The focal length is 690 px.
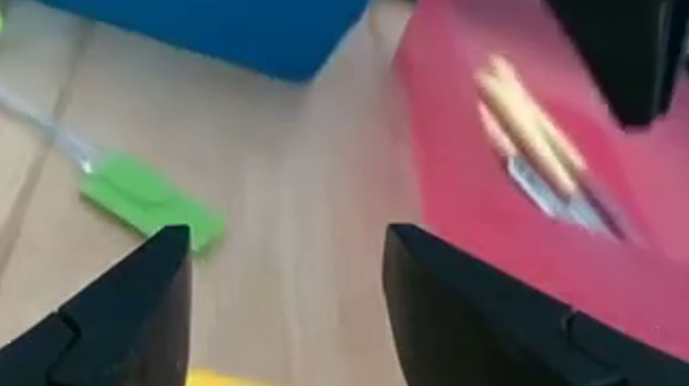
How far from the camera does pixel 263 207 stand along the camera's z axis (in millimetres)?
333

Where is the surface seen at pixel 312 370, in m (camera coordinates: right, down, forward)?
(-0.014, 0.069, 0.281)

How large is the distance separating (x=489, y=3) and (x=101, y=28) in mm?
288

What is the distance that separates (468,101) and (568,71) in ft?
0.752

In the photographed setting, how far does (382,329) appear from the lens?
313mm

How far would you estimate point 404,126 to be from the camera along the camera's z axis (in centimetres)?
43.7

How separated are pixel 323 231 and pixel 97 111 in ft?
0.409

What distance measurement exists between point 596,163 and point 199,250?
32.0 centimetres

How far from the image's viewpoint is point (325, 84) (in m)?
0.435

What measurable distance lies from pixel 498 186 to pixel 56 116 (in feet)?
0.661

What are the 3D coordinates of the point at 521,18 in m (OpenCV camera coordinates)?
(0.128, -0.130, 0.536)

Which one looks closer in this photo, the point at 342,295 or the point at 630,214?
the point at 342,295

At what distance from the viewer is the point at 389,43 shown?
0.511m

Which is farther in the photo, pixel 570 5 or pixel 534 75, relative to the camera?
pixel 534 75

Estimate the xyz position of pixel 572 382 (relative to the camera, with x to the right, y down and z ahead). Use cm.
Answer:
(1.9, 1.6, 6.6)

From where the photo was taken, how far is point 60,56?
0.343 metres

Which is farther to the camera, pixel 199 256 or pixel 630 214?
pixel 630 214

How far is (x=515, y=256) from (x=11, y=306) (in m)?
0.213

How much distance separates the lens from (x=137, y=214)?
287 mm

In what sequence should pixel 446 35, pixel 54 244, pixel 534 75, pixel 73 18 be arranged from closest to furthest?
pixel 54 244 < pixel 73 18 < pixel 446 35 < pixel 534 75

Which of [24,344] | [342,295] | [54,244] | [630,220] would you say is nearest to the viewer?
[24,344]

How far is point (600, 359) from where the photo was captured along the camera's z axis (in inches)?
2.79

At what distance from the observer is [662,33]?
28.6 centimetres
